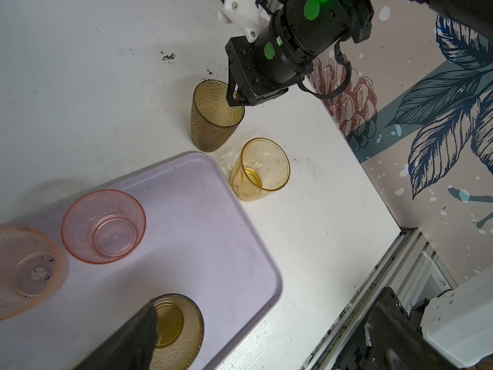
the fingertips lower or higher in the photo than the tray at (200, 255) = Lower.
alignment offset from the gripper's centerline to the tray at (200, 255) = 9.2 cm to the left, 14.5 cm down.
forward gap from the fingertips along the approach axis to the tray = 19.5 cm.
